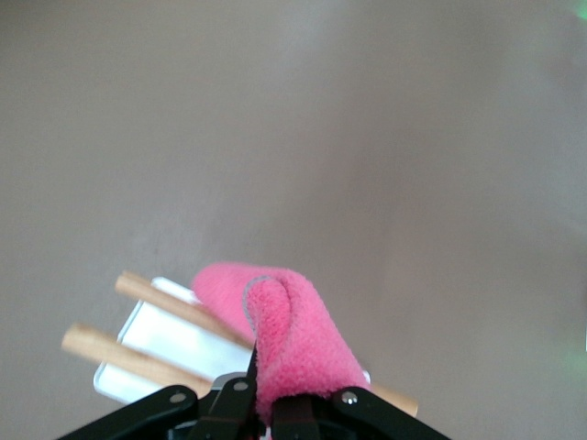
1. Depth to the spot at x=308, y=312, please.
12.5 centimetres
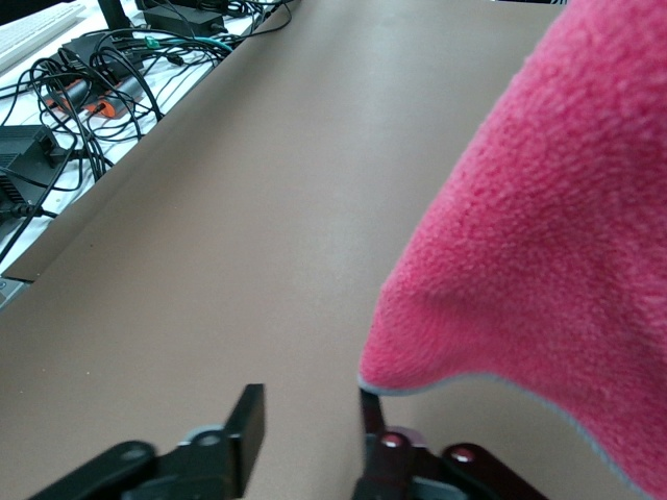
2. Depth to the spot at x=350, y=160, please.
56.4 centimetres
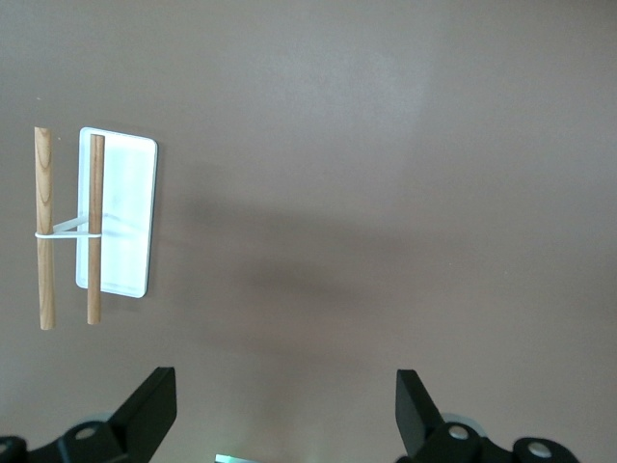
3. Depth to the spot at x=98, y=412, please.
62.5 centimetres
